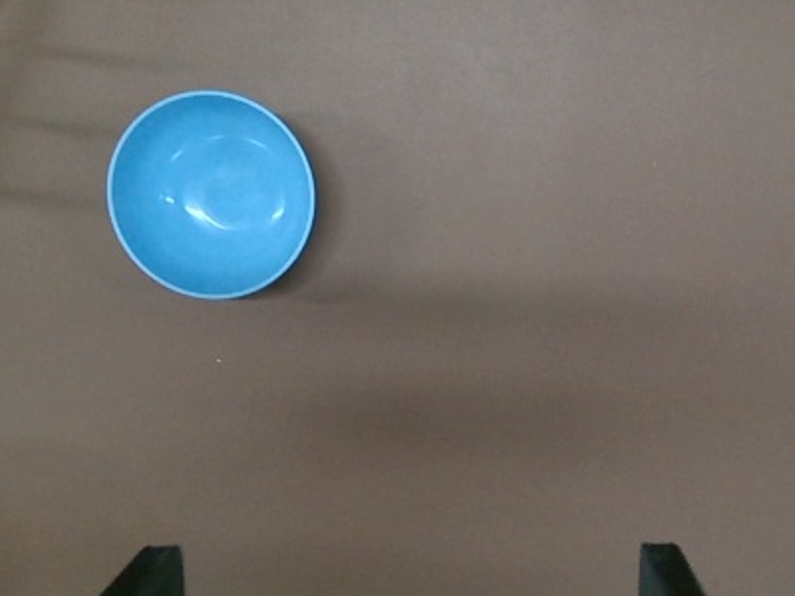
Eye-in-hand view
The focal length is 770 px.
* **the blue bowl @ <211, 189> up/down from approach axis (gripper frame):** up: 8.5 cm
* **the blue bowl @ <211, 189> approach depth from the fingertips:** 37.8 cm
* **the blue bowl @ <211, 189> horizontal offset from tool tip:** left: 16.5 cm
